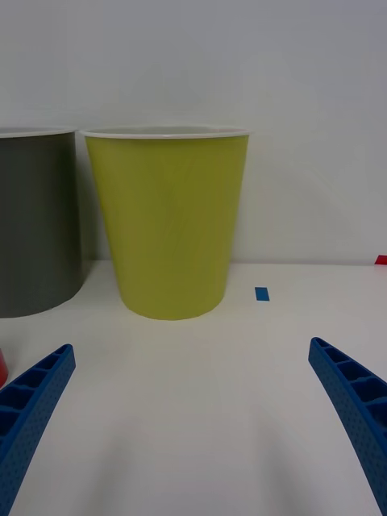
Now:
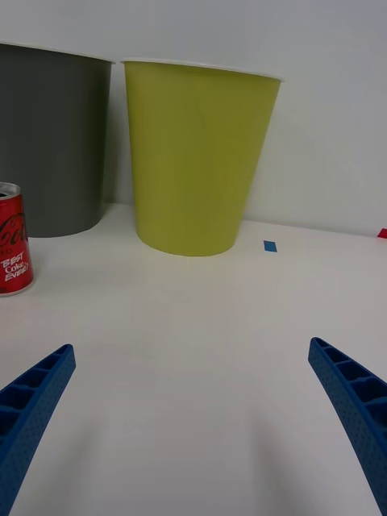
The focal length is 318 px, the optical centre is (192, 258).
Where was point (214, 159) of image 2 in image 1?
[189, 223]
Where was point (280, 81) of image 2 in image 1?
[249, 134]
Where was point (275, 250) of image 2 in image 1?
[267, 298]
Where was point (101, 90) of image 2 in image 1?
[65, 161]
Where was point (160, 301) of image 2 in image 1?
[146, 386]
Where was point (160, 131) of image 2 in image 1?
[128, 202]
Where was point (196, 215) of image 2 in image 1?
[178, 280]
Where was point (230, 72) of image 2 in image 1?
[192, 138]
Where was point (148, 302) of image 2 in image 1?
[133, 390]
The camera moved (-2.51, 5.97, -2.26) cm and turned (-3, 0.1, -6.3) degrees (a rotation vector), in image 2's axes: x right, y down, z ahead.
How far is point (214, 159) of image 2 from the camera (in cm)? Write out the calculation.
Same point in image 1: (189, 223)
Lens distortion: small
Corrected for the turn = (189, 223) rotated by (3, -0.1, 6.3) degrees = (193, 206)
Disparity in y = 206 - 159 = 47 px
Pixels from centre = 206 - 258 = -52 px
Depth = (focal length * move down - pixels from centre * move ahead) / disparity = (318 * 5.97 - (-52) * (-2.26)) / 47 = (1898.46 - 117.52) / 47 = 1780.94 / 47 = 37.9 cm
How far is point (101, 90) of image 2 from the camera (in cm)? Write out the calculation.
Same point in image 1: (65, 161)
Lens distortion: small
Corrected for the turn = (65, 161) rotated by (3, -0.1, 6.3) degrees = (75, 129)
Disparity in y = 129 - 90 = 39 px
Pixels from centre = 129 - 258 = -129 px
Depth = (focal length * move down - pixels from centre * move ahead) / disparity = (318 * 5.97 - (-129) * (-2.26)) / 39 = (1898.46 - 291.54) / 39 = 1606.92 / 39 = 41.2 cm
